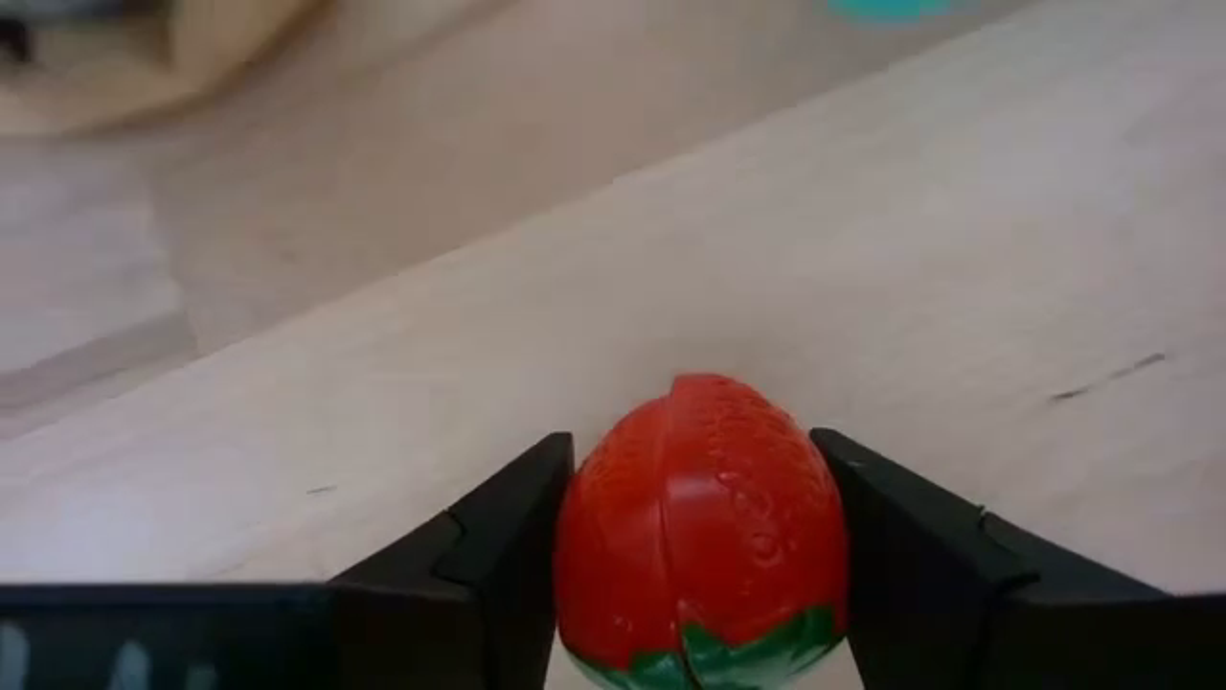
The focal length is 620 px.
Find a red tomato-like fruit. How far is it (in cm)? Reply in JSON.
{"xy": [700, 558], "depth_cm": 7.3}
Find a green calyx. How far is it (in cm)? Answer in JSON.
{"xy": [786, 650], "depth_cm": 7.2}
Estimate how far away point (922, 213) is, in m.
0.13
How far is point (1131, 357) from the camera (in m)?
0.12
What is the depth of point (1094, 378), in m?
0.12
